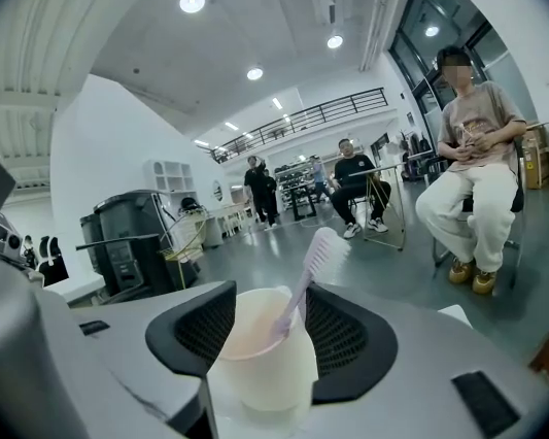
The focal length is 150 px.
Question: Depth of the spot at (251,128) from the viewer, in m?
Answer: About 5.971 m from the camera.

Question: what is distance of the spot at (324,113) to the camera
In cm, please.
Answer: It's roughly 463.0 cm from the lens.

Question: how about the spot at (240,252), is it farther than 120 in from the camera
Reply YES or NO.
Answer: NO

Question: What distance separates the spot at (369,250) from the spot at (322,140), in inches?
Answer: The distance is about 201.0 in.

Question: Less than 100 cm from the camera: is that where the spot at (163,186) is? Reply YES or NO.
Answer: NO

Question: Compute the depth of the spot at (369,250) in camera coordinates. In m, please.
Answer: About 1.198 m.

